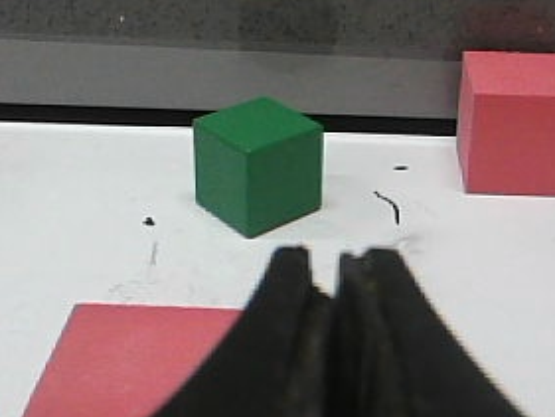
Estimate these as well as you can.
Input: To give the green cube at (255, 149) more sideways clearance from the red block at (524, 101), which way should the green cube at (255, 149) be slid in the image, right or left?
Output: Left
Input: If you extend the line from the red block at (524, 101) through the green cube at (255, 149) beyond the green cube at (255, 149), does it keep heading left or right horizontally?
Output: Left
